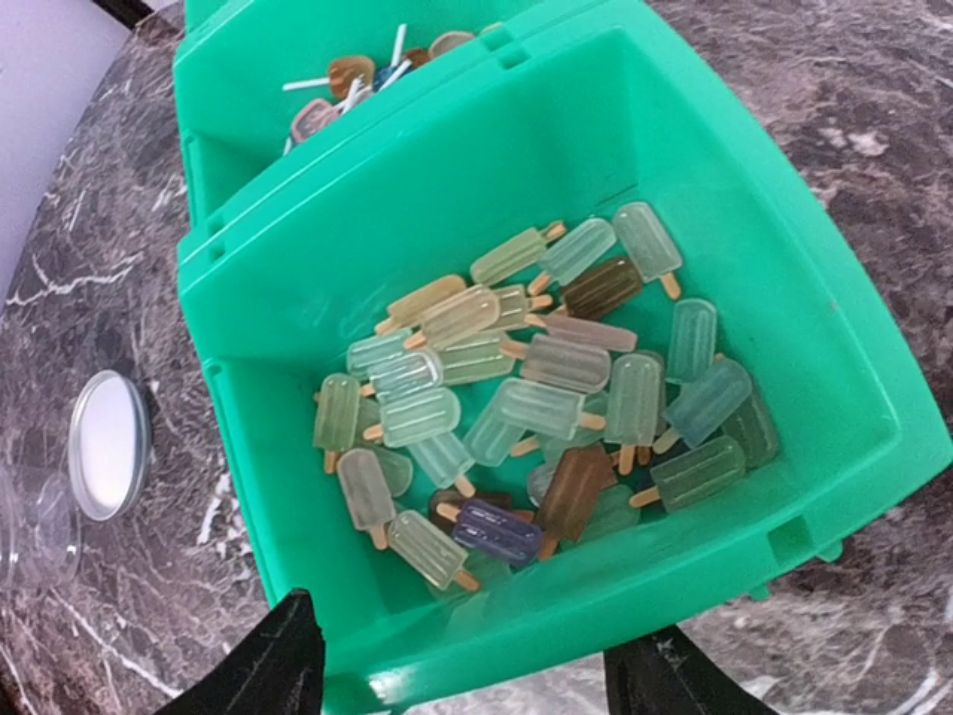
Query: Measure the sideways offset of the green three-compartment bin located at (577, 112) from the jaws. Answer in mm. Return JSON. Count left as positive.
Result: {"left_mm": -29}
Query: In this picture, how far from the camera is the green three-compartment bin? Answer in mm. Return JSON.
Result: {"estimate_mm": 121}
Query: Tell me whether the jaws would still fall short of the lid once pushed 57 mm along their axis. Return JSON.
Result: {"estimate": true}
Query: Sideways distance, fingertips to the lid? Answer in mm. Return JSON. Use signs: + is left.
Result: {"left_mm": 202}
